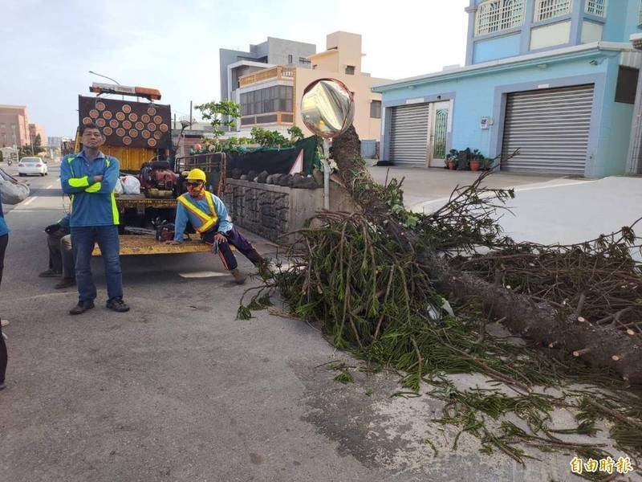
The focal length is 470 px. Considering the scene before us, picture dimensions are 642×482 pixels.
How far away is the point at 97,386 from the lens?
3418mm

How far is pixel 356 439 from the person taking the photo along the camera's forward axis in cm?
288

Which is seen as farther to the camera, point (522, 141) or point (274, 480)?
point (522, 141)

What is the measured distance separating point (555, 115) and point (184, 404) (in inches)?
535

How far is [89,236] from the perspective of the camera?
485 centimetres

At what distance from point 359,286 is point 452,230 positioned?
1.99 metres

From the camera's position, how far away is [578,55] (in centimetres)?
1224

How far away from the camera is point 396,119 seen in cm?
1914

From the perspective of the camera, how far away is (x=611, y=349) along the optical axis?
345 cm

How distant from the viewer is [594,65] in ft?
39.8

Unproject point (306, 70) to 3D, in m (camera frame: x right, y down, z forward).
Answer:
(-1.18, -14.27, 39.50)

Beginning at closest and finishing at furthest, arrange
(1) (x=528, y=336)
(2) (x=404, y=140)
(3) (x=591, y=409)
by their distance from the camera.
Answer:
(3) (x=591, y=409) → (1) (x=528, y=336) → (2) (x=404, y=140)

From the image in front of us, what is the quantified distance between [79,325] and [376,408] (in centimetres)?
304

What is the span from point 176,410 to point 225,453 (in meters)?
0.61

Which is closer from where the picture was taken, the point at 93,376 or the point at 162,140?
the point at 93,376

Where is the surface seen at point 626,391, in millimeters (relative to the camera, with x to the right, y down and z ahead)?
(2208, 1088, 3412)

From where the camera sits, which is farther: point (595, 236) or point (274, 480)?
point (595, 236)

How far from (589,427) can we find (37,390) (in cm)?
369

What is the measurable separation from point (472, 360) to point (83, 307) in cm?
385

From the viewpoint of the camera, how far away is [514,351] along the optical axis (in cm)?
400

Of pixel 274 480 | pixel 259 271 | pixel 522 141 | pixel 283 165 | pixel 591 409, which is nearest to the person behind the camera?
pixel 274 480

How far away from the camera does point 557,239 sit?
694cm

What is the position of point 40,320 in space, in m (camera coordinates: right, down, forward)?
(-2.77, 0.78, 4.67)
